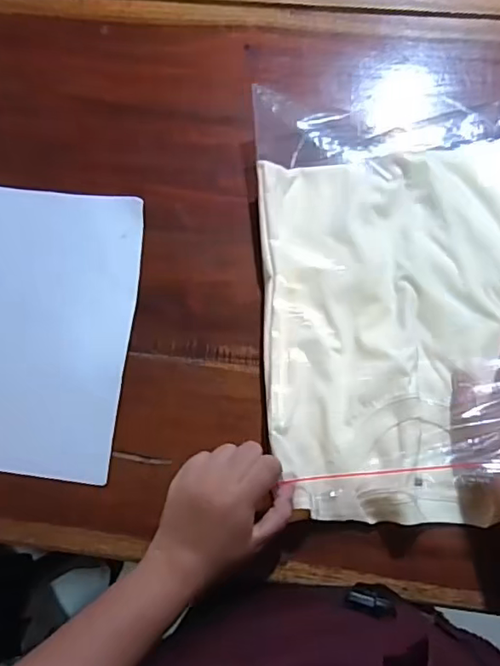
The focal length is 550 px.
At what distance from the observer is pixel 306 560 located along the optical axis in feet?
1.605

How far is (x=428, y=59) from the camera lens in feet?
1.859

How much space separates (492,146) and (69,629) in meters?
0.549

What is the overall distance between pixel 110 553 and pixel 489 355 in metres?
0.391

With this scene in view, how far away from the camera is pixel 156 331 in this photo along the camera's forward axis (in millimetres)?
546

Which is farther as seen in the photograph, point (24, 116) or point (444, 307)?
point (24, 116)

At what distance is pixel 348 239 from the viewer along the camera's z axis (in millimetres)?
519

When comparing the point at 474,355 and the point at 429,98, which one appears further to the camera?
the point at 429,98

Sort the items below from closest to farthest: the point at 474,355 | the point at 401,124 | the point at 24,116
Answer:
1. the point at 474,355
2. the point at 401,124
3. the point at 24,116

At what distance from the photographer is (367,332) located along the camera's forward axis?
0.509 meters

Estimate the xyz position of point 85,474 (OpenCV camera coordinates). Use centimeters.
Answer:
(-15.3, 13.3, 51.8)

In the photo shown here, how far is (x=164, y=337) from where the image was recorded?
0.544 meters

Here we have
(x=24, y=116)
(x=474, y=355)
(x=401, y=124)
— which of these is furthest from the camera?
(x=24, y=116)

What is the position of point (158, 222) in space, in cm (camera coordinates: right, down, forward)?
(-9.3, -11.2, 57.2)

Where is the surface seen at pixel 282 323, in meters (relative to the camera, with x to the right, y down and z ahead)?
(0.031, -0.008, 0.516)

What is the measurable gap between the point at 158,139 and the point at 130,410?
0.920 ft

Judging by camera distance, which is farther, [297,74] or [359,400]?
[297,74]

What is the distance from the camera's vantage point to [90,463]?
0.520 m

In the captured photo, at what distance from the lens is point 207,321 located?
1.772ft

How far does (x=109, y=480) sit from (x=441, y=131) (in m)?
0.462

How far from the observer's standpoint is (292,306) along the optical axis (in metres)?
0.517

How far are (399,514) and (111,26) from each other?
570 millimetres

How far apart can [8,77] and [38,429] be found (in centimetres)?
37.8
